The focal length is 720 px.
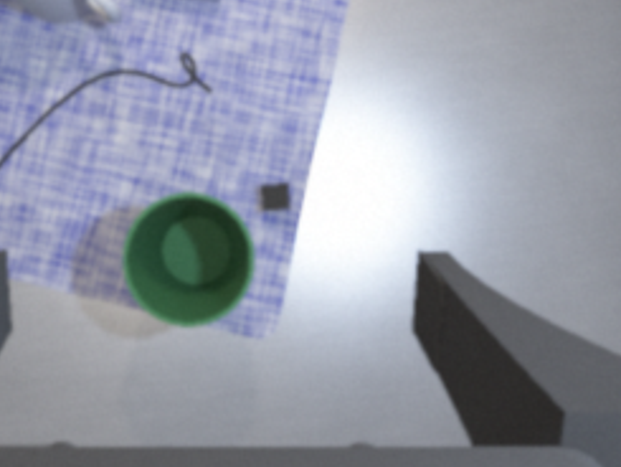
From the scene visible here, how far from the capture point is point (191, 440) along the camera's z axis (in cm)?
56.2

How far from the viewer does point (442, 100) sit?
0.58 metres

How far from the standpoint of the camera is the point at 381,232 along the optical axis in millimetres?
575

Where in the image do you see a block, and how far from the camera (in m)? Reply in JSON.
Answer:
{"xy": [275, 196], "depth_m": 0.544}

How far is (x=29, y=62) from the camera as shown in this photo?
53.8 cm

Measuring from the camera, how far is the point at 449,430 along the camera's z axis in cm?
58.4

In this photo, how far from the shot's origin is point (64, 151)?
543mm

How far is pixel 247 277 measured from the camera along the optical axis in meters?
0.45

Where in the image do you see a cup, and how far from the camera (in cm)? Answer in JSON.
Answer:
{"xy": [188, 260], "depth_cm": 55.3}
